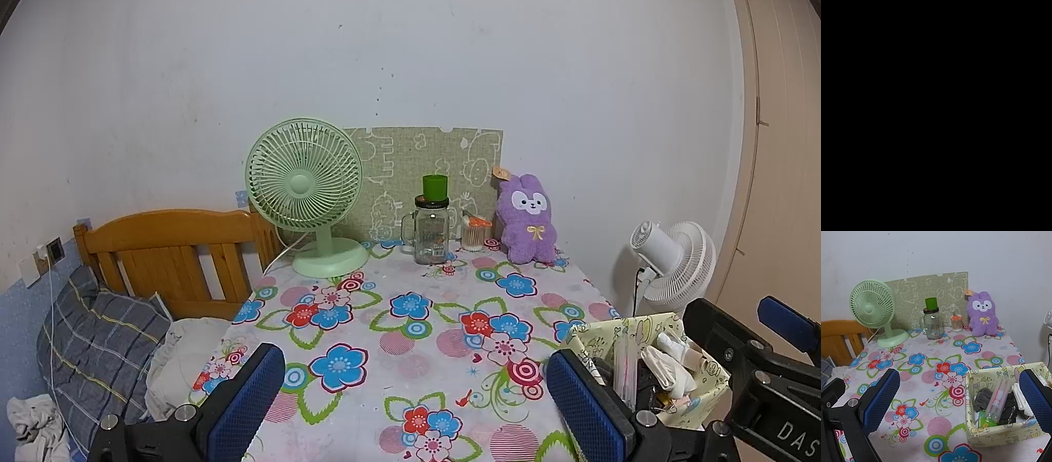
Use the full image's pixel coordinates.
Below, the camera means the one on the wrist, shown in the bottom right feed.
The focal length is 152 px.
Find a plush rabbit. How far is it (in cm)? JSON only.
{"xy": [983, 314], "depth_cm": 67.4}
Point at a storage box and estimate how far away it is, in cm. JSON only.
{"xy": [1000, 432], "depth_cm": 19.3}
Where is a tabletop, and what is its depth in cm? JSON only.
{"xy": [921, 368], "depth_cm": 50.1}
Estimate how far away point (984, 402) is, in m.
0.301
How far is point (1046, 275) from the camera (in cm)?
72.0
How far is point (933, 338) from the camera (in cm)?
69.3
